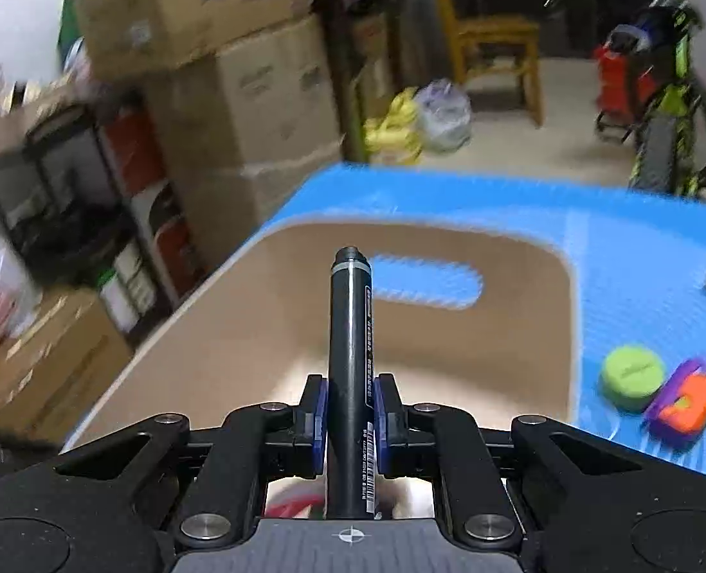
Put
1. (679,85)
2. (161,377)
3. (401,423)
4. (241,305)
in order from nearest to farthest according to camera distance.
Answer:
(401,423), (161,377), (241,305), (679,85)

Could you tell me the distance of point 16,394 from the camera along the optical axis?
2.437 feet

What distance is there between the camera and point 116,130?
0.957 metres

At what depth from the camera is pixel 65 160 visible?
102.1 centimetres

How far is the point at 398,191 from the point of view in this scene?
1.921 ft

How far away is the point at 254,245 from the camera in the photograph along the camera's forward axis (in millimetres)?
308

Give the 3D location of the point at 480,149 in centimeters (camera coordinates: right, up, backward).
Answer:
(48.7, 52.0, -174.3)

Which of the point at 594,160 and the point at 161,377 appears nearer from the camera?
the point at 161,377

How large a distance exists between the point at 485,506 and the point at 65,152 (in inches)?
48.72

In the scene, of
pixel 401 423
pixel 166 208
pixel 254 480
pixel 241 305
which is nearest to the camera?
pixel 254 480

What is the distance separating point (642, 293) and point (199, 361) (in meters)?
0.368

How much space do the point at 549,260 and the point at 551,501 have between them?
0.699 feet

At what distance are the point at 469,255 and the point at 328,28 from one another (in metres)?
1.050

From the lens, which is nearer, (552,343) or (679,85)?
(552,343)

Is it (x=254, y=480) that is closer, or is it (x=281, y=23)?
(x=254, y=480)

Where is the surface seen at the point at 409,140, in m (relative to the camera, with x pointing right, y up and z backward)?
(0.184, 0.471, -1.497)

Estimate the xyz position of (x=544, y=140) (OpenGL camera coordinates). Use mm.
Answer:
(764, 580, -1748)

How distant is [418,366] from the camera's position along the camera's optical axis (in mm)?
351

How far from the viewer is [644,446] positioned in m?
0.266

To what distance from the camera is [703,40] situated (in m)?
1.154

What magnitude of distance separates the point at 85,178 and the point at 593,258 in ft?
3.595

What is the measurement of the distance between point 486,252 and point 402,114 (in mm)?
1456

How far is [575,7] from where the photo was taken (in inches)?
95.78
